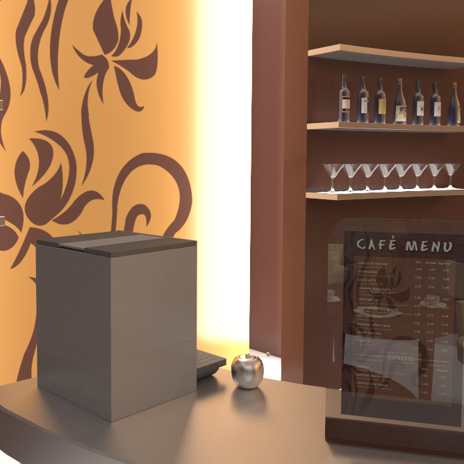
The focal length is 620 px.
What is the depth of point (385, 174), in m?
3.912
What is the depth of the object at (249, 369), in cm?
141.2
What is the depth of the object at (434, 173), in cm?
418.0
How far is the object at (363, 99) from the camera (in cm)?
383.5
